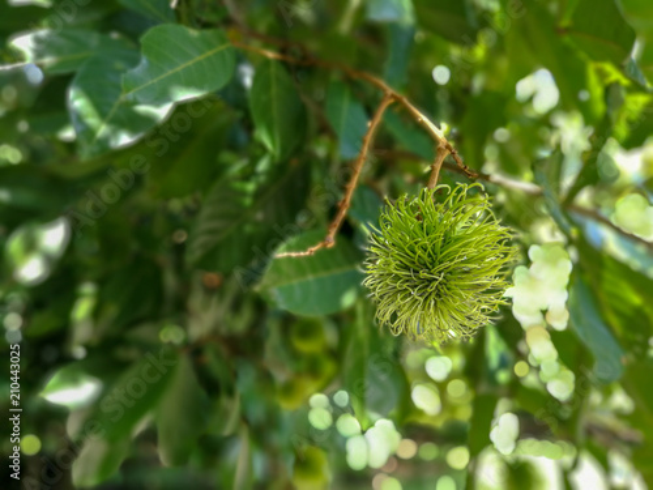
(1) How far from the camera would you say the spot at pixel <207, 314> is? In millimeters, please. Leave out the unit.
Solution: 608
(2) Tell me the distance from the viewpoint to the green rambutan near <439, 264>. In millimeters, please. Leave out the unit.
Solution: 376
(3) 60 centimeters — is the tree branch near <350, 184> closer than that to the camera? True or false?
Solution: True.
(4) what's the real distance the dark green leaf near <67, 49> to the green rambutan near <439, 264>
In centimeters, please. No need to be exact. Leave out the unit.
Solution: 21
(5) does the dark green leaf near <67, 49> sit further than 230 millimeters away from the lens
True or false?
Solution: True.
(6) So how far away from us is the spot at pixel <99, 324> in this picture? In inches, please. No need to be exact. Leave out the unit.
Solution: 25
